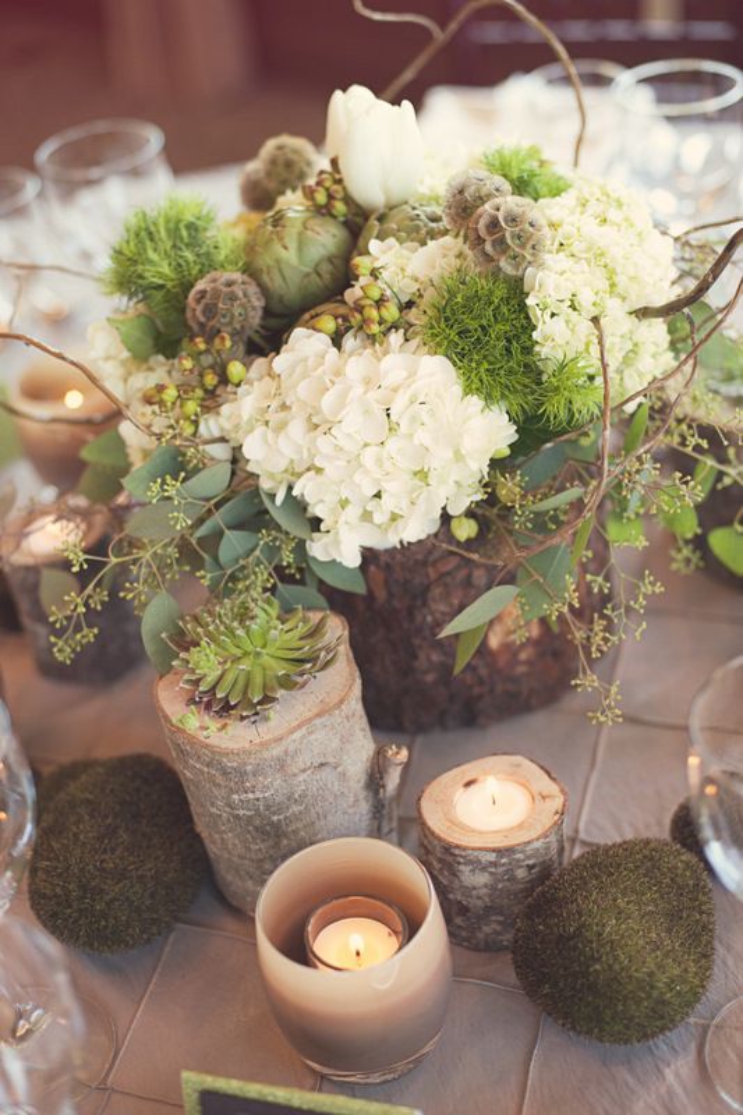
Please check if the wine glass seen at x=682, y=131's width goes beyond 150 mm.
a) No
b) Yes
a
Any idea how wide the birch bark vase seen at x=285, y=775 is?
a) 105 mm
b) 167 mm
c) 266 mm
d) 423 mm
a
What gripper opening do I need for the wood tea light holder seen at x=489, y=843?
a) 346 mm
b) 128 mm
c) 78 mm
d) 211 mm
c
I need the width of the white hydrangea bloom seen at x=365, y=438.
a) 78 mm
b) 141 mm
b
